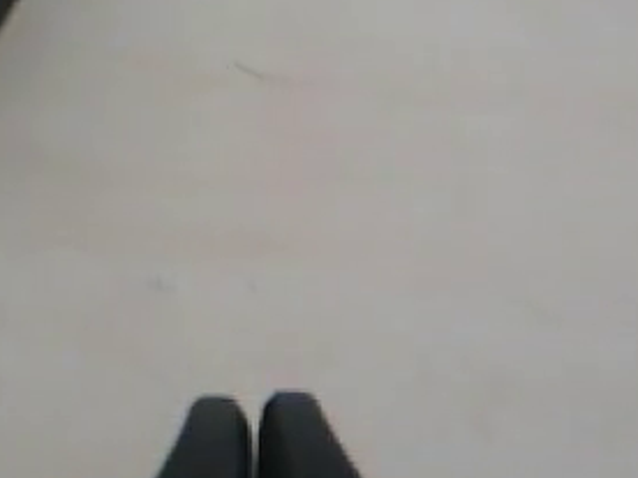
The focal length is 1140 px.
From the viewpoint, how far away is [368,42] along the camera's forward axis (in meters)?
0.529

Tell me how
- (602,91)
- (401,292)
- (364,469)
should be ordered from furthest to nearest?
(602,91) → (401,292) → (364,469)

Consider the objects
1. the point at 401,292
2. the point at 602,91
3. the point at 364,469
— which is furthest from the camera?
the point at 602,91

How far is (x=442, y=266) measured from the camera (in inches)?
18.30

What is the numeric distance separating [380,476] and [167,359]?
0.093 metres

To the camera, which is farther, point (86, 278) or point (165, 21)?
point (165, 21)

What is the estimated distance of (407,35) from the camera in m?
0.531

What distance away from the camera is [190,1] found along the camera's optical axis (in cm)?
54.4

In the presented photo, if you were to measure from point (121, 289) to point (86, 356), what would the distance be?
3.2 cm

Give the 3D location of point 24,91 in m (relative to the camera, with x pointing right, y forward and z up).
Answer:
(-0.135, 0.515, 0.068)

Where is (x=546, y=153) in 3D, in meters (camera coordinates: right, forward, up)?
(0.098, 0.495, 0.037)

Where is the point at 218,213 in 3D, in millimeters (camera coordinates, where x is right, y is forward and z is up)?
(-43, 479, 11)

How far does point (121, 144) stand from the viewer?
49.9 centimetres

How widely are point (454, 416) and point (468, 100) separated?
0.152 m

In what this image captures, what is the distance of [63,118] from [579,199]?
0.748 feet

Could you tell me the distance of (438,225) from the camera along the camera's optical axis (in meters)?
0.475

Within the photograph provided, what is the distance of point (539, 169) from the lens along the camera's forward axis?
490 mm

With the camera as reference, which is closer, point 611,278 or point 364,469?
point 364,469

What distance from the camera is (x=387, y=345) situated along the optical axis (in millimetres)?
446

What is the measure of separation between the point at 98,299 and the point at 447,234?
0.145 m

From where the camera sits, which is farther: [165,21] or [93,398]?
[165,21]

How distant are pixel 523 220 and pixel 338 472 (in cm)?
38.6

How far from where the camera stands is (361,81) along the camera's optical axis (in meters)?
0.517
